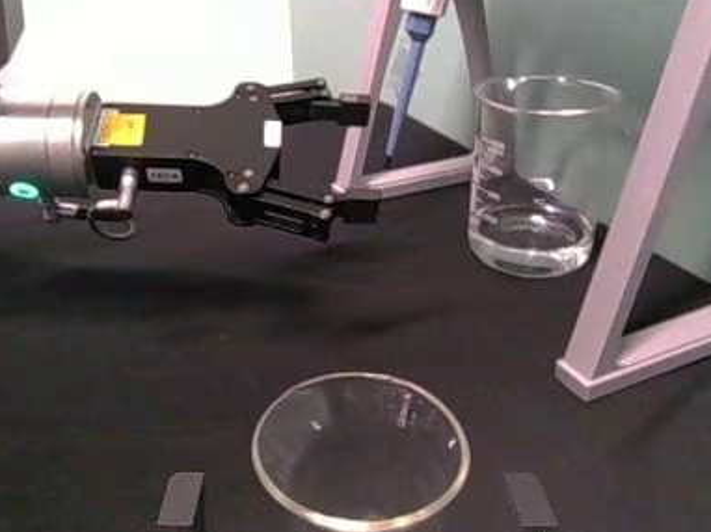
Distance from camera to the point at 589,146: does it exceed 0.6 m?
nope
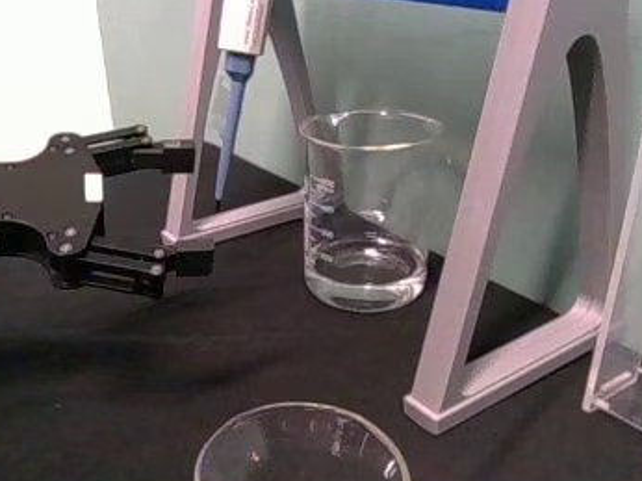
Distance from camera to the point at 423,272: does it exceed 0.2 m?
yep
